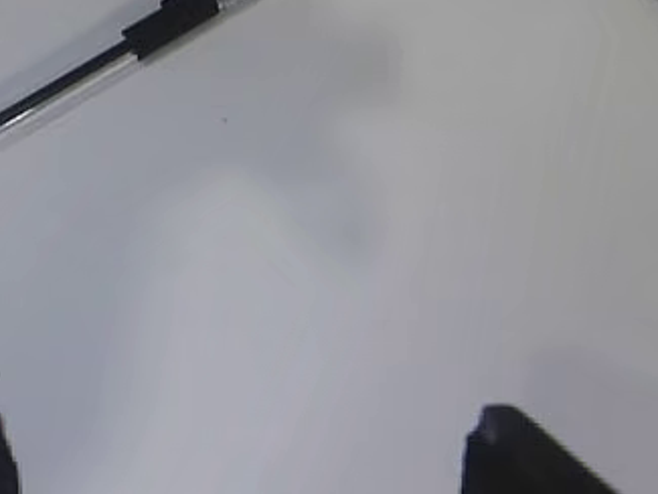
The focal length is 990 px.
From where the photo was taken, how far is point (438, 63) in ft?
1.073

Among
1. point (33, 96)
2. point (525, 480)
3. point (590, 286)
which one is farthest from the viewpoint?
point (590, 286)

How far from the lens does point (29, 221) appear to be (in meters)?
0.292

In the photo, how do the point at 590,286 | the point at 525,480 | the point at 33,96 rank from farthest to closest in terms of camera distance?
the point at 590,286, the point at 33,96, the point at 525,480

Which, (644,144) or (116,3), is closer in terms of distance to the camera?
(116,3)

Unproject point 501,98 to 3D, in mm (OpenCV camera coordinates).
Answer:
(56, -49, 332)

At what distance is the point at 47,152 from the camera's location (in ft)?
0.966

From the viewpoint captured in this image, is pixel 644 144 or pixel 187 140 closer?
pixel 187 140

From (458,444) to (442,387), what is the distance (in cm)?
1.8

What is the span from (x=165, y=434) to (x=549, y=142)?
0.513 ft

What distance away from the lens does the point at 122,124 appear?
0.301m

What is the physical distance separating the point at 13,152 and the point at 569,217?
18.0 cm

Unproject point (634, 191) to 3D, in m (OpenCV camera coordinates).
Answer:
(0.101, -0.019, 0.341)

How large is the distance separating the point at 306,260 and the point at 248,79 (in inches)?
2.35

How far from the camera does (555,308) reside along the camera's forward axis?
332 millimetres

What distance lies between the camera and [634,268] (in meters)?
0.339

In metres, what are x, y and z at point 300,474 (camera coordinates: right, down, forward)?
(-0.009, 0.070, 0.307)

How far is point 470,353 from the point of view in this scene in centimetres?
32.3

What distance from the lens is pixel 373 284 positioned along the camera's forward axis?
31.7 cm

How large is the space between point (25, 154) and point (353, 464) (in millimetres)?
139

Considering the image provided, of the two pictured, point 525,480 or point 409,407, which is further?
point 409,407

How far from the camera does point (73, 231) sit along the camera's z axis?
295mm
